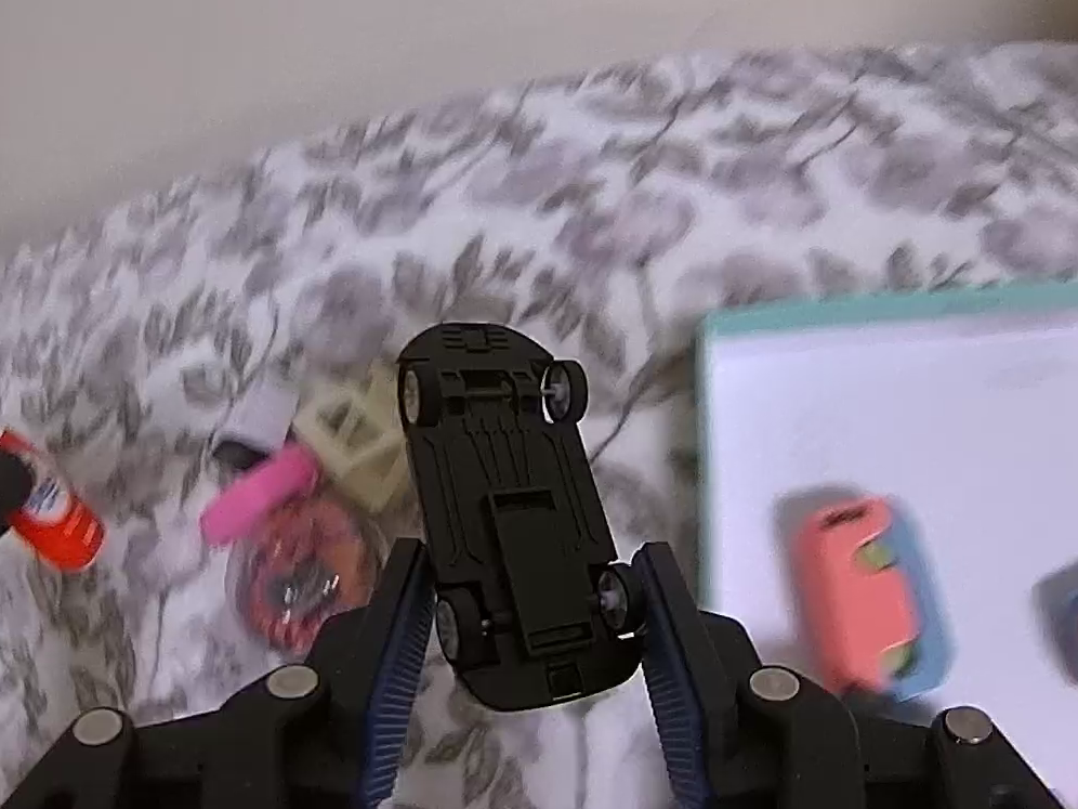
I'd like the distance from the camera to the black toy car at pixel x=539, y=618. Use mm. 102 mm
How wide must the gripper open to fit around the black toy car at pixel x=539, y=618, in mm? 31 mm
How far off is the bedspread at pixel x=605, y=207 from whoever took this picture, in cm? 33.1 cm
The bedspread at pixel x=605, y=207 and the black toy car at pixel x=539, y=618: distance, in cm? 26.5 cm
